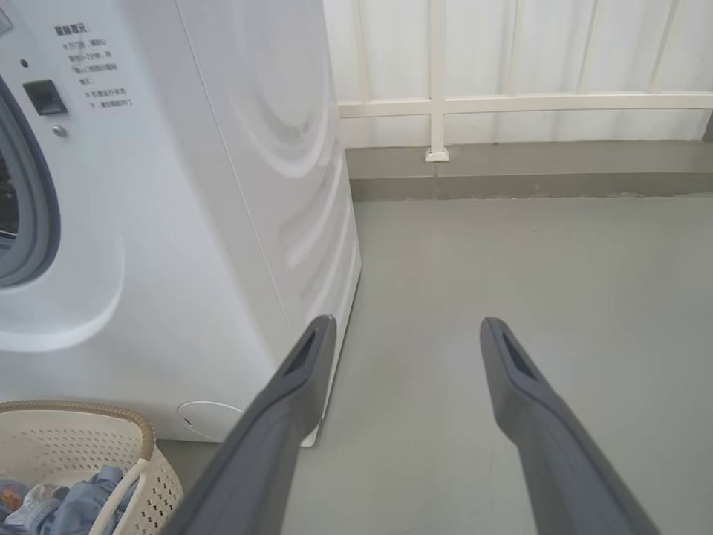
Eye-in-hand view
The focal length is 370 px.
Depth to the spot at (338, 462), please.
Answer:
0.470 m
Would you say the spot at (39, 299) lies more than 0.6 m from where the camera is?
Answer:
No
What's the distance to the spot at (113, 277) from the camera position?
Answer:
0.335 m
